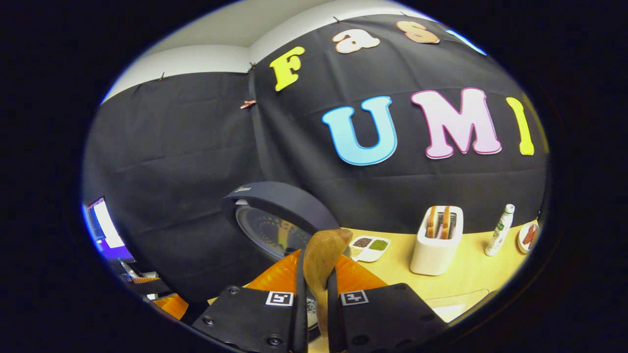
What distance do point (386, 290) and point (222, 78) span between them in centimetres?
152.7

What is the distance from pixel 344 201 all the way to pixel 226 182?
0.801 m

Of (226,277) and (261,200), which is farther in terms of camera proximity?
(226,277)

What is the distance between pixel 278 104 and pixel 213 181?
2.333 ft

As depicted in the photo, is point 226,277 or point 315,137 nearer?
point 315,137

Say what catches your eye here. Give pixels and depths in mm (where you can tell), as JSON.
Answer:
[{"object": "brown wooden spoon", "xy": [322, 255], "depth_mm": 97}, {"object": "small white bottle", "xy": [499, 230]}, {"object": "white rectangular chopstick holder", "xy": [435, 240], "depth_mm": 276}]

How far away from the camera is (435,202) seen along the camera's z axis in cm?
51.9

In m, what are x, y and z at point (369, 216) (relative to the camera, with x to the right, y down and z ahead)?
(0.248, 0.195, 0.696)

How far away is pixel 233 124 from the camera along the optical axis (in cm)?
98.0

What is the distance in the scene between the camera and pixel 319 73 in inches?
25.15

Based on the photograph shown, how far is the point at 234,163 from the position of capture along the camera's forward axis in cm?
100.3

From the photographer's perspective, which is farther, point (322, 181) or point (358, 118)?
point (322, 181)

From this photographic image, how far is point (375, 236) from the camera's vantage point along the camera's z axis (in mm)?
619

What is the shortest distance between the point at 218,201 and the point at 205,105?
81.4 centimetres

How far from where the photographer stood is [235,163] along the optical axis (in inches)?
39.75

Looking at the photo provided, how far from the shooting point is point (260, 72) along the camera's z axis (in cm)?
83.9

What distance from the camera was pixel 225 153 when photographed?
0.961m

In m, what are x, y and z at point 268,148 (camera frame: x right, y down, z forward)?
(-0.300, -0.223, 0.936)
